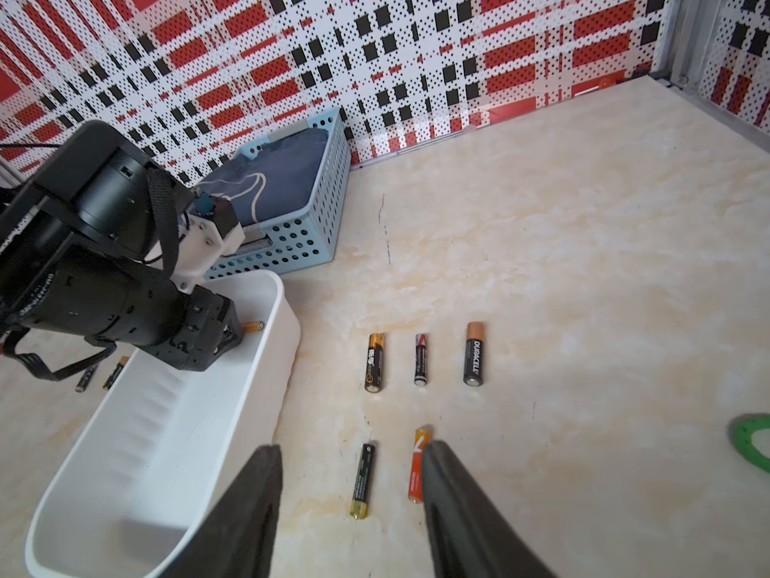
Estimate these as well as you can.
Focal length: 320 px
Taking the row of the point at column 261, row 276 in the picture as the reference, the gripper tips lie below it.
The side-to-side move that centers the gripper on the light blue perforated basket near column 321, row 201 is 36 mm to the left.
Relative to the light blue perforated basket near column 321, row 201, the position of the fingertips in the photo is lower.
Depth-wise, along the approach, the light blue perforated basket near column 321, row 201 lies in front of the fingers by 343 mm.
